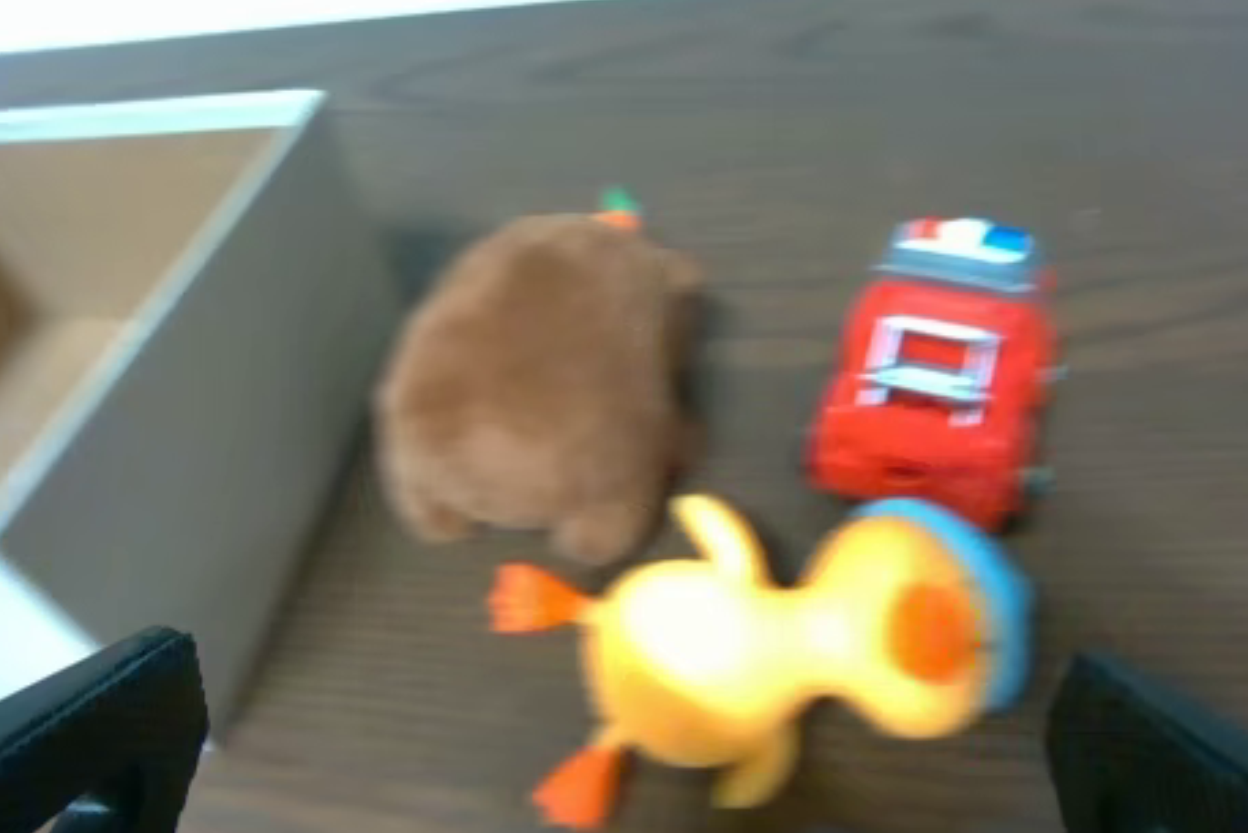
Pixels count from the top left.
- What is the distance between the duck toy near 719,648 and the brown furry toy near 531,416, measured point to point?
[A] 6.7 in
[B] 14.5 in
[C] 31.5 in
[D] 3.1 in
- D
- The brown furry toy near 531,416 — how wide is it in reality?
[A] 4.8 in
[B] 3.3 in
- B
